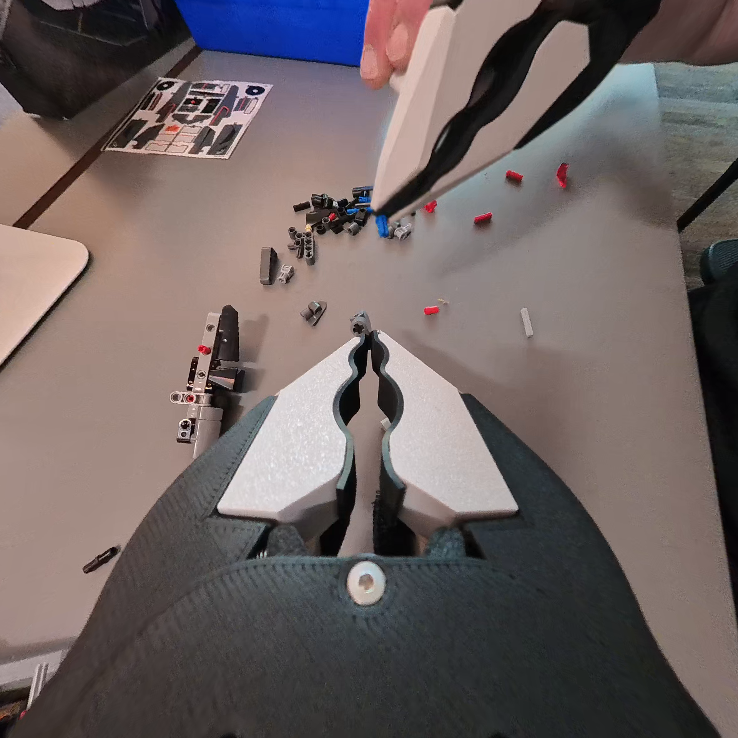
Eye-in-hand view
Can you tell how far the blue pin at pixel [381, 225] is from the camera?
Approximately 14.3 centimeters.
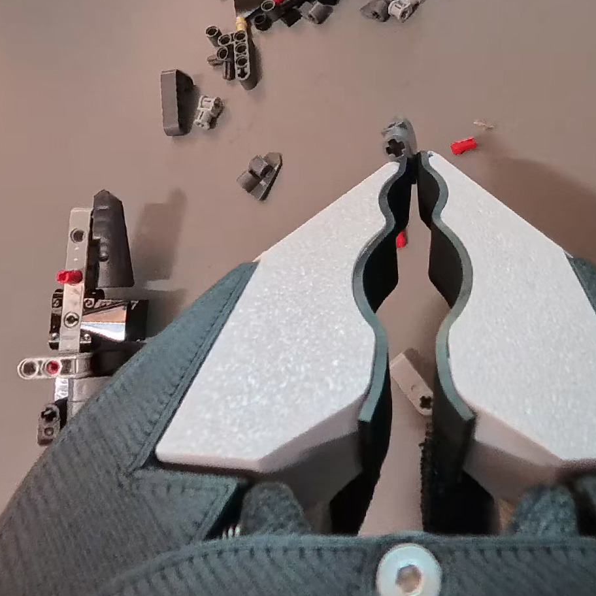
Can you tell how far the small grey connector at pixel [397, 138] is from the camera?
Approximately 13.5 centimeters.
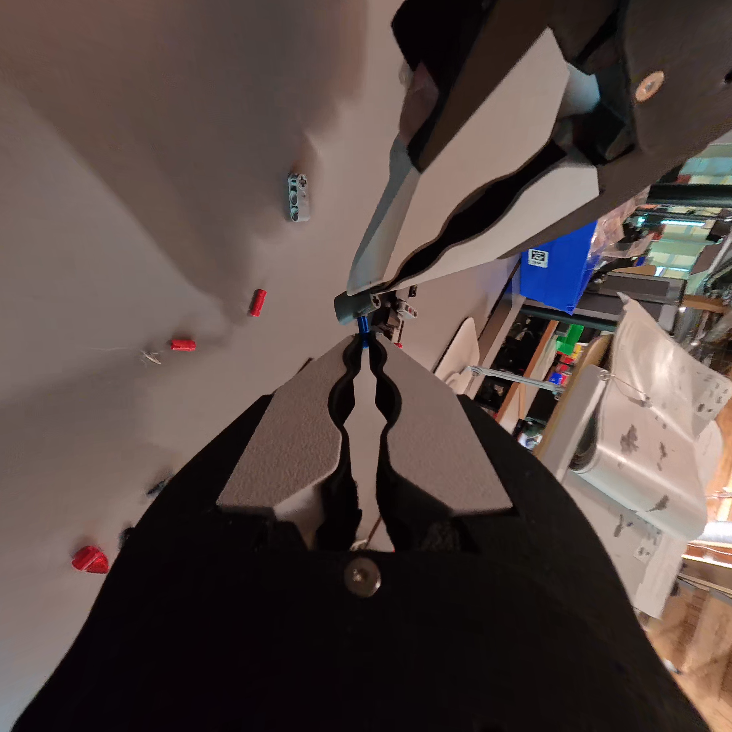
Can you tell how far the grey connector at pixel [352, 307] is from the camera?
Approximately 15.0 centimeters.
